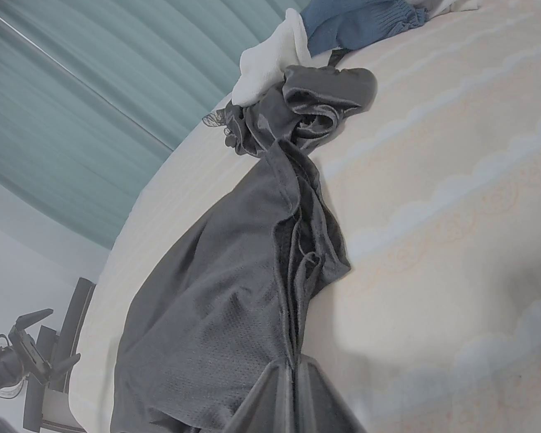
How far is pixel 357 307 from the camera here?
0.309 ft

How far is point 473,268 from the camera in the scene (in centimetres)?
6.6

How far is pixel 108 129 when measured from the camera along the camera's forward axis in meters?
1.425

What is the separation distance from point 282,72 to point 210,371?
1.140ft

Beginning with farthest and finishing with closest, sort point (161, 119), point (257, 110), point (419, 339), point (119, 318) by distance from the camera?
point (161, 119)
point (119, 318)
point (257, 110)
point (419, 339)

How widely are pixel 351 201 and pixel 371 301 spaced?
67 millimetres

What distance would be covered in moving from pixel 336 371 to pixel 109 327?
1.854ft

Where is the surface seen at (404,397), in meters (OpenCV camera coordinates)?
(0.052, 0.069, 0.056)

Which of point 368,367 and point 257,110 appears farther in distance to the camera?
point 257,110

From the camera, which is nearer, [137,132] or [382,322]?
[382,322]

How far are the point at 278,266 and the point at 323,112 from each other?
0.493ft

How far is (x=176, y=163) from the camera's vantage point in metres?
0.844

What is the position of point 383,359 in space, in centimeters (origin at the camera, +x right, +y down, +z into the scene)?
(4.8, 6.0, 7.1)

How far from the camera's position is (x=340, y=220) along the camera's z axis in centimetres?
13.3

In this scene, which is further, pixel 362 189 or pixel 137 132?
pixel 137 132

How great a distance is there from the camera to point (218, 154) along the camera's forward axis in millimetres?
428

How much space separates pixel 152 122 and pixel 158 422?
1.790m

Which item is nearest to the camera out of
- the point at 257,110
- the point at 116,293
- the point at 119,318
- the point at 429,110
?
the point at 429,110

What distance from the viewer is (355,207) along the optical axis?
0.131 metres

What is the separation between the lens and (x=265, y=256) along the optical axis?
0.139 m

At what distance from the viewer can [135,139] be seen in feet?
5.007

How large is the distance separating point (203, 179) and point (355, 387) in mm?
401

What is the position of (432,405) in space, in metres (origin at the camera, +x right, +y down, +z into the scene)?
(0.060, 0.068, 0.047)
